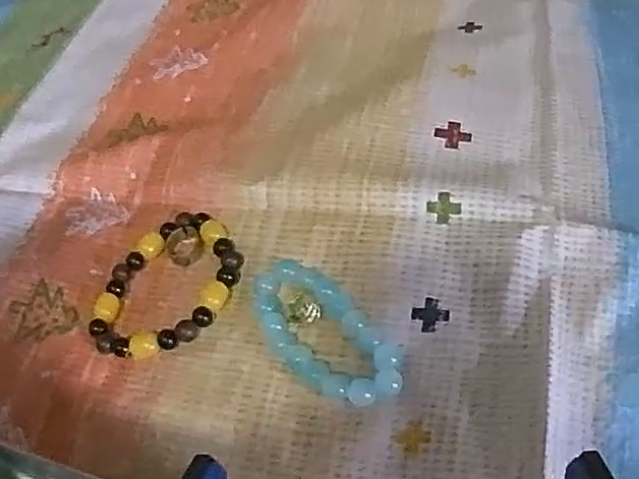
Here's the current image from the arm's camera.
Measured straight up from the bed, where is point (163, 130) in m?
0.000 metres
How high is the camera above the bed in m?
0.230 metres
